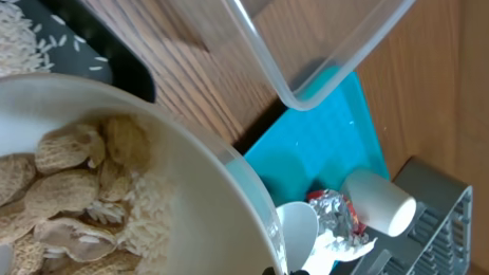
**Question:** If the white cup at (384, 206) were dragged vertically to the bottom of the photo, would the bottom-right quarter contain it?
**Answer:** yes

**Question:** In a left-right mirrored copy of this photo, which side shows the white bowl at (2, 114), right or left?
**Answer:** right

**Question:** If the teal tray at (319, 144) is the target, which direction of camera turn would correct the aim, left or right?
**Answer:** right

